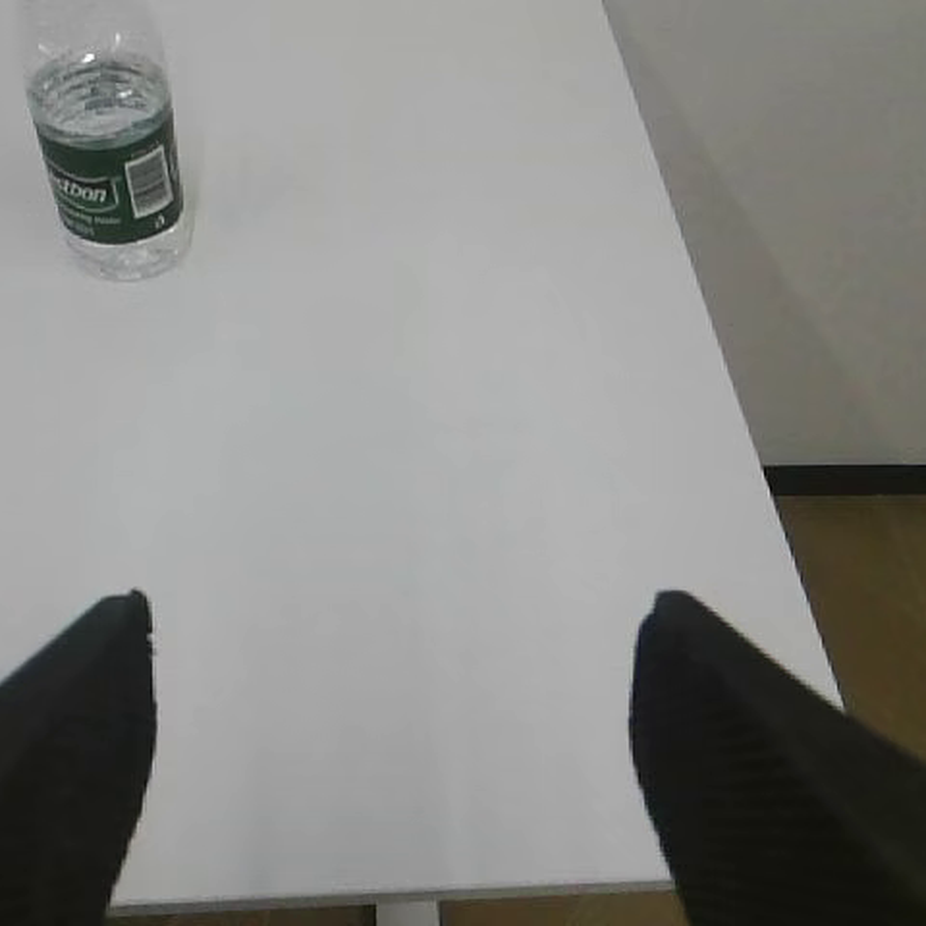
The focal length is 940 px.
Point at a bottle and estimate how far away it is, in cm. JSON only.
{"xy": [95, 66], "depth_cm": 39.0}
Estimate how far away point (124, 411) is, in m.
0.414
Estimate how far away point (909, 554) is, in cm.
136.4
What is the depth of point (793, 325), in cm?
101.9
